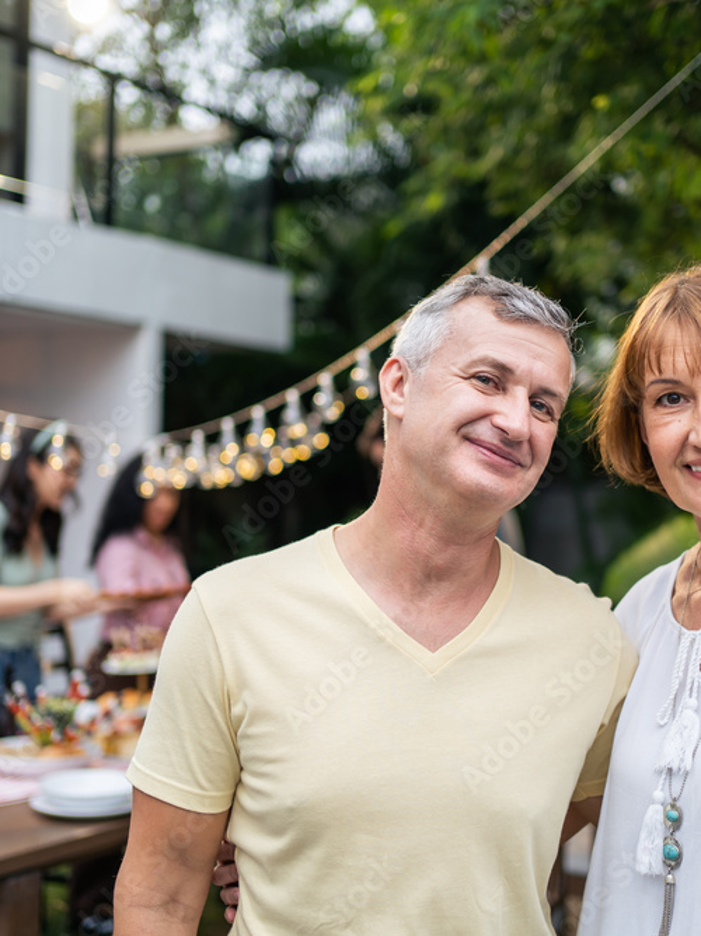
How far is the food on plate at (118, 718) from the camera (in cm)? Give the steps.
Opposite edges: (77, 717), (145, 717)
Real span: about 23.0 cm
Span in the image = 145 - 77 = 68 px
Focal length: about 1030 px
Depth = focal length * real span / span in the image = 1030 * 23.0 / 68 = 348.4 cm
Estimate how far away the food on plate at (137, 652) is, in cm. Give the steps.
Opposite edges: (102, 663), (158, 663)
Real span: about 23.3 cm
Span in the image = 158 - 102 = 56 px
Depth = focal length * real span / span in the image = 1030 * 23.3 / 56 = 428.6 cm
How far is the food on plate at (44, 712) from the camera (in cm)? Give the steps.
Opposite edges: (6, 708), (79, 728)
Real span: about 24.4 cm
Span in the image = sqrt((79 - 6)^2 + (728 - 708)^2) = 76 px
Depth = focal length * real span / span in the image = 1030 * 24.4 / 76 = 330.7 cm
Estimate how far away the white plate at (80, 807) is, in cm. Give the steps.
Opposite edges: (30, 806), (131, 807)
Real span: about 27.9 cm
Span in the image = sqrt((131 - 30)^2 + (807 - 806)^2) = 101 px
Depth = focal length * real span / span in the image = 1030 * 27.9 / 101 = 284.5 cm
